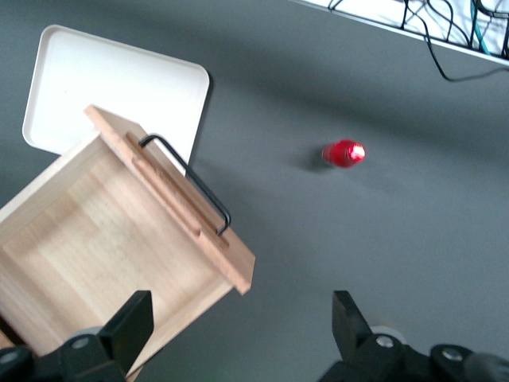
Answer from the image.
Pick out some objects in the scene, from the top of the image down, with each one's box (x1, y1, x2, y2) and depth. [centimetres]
white plastic tray: [22, 25, 209, 162]; 67.5 cm
wooden drawer: [0, 106, 254, 371]; 48.6 cm
small red bottle: [322, 139, 366, 168]; 49.2 cm

